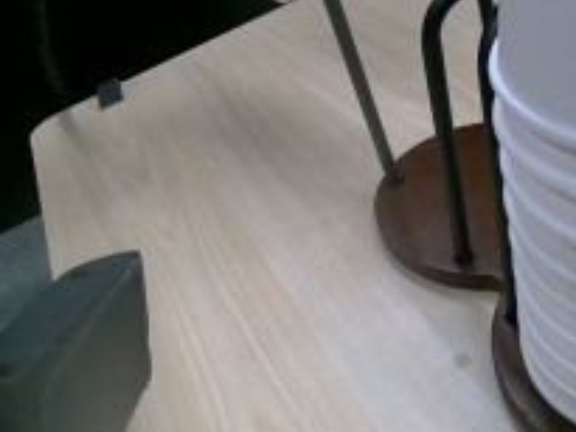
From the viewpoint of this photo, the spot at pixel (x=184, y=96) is 47.5 centimetres away.
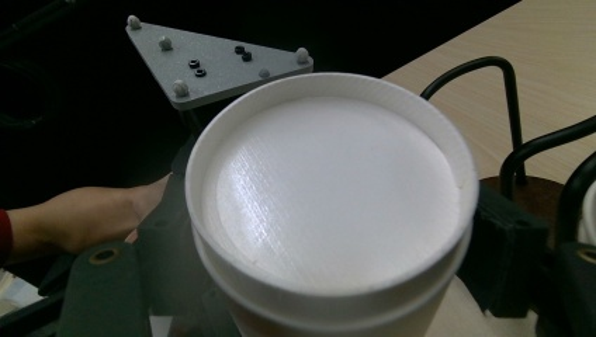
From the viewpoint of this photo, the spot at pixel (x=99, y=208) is 33.0 centimetres away.
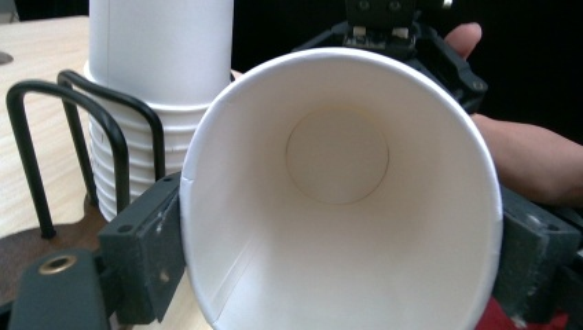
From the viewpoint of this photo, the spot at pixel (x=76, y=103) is 14.2 centimetres away.
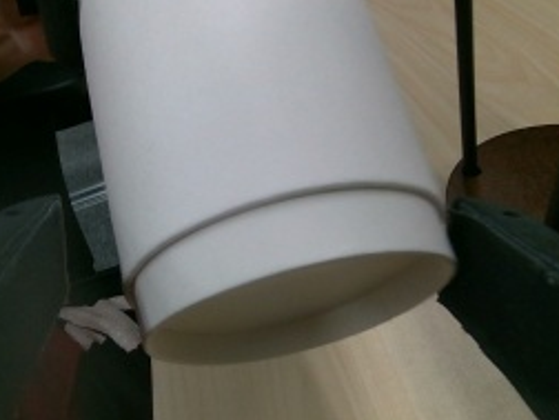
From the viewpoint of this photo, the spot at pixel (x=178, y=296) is 6.6 centimetres away.
